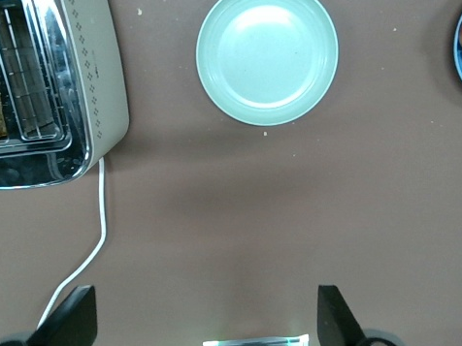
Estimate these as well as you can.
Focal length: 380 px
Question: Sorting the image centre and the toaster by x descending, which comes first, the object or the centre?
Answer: the centre

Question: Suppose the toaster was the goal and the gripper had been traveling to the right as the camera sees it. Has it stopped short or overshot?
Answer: overshot

